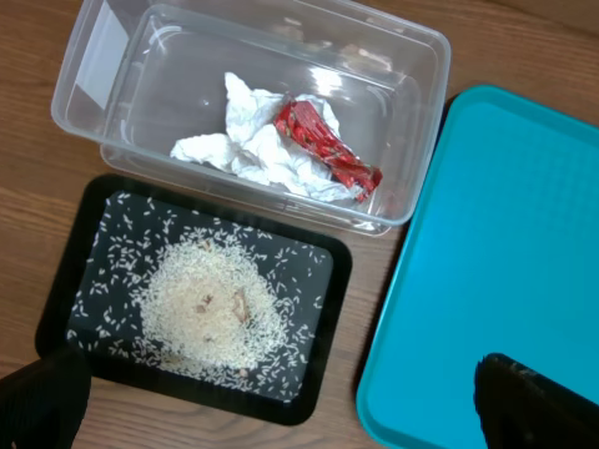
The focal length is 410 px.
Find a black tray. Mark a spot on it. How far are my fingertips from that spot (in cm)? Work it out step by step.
Where the fingertips would meet: at (280, 369), depth: about 9.5 cm
Black tray: at (312, 275), depth: about 43.6 cm
Forward = object depth - fingertip depth = 43.6 - 9.5 = 34.1 cm
Right of the fingertips: about 3.1 cm
Down from the fingertips: about 1.9 cm
Straight-line distance = sqrt(forward^2 + right^2 + down^2) = sqrt(34.1^2 + 3.1^2 + 1.9^2) = 34.3 cm
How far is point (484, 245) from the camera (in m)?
0.458
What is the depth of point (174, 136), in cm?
43.5
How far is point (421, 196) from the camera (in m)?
0.452
